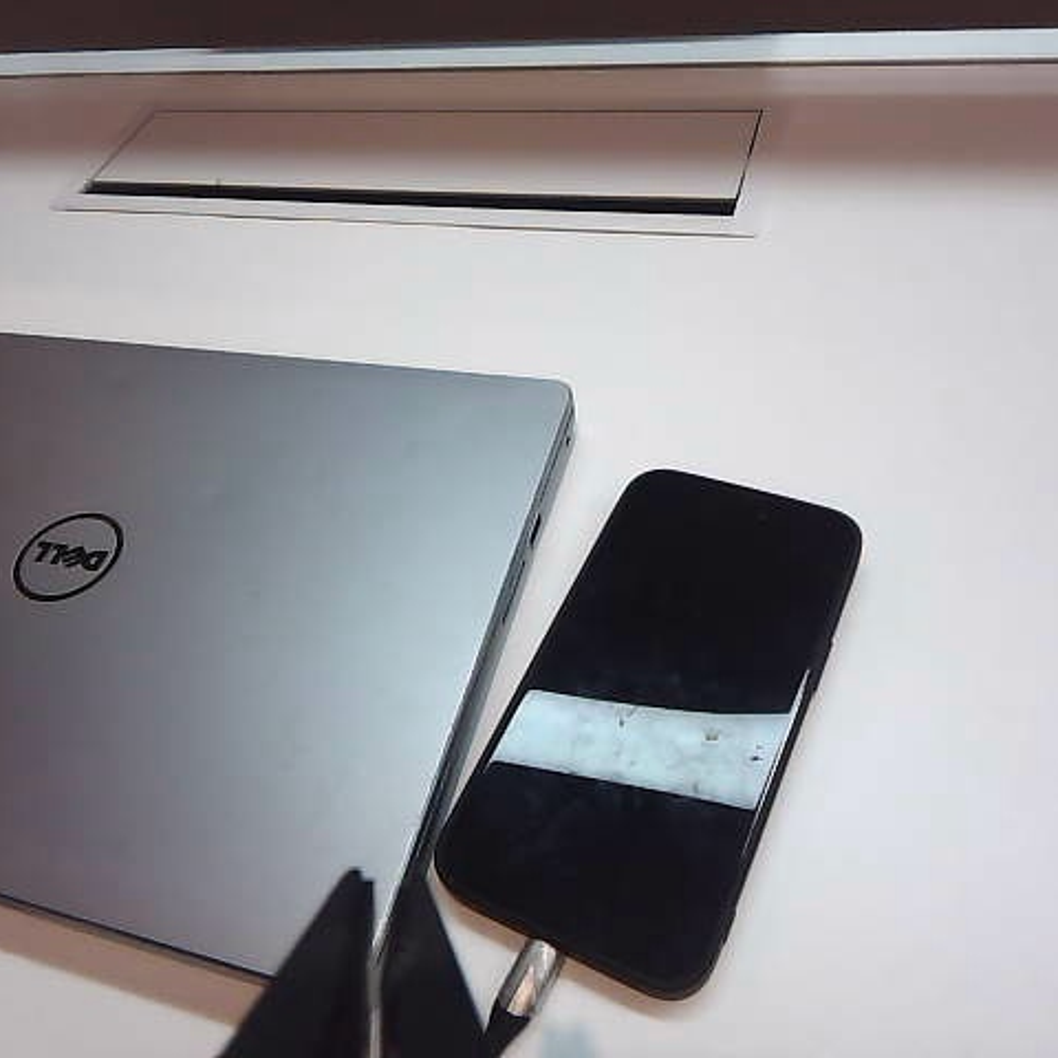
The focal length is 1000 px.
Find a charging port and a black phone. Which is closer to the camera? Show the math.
Charging port: at (547, 944), depth ~ 26.6 cm
Black phone: at (660, 715), depth ~ 29.6 cm
Depths: 26.6 < 29.6
Answer: charging port
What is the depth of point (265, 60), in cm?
64.7
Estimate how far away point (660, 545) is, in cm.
33.5
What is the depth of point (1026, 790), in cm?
27.3
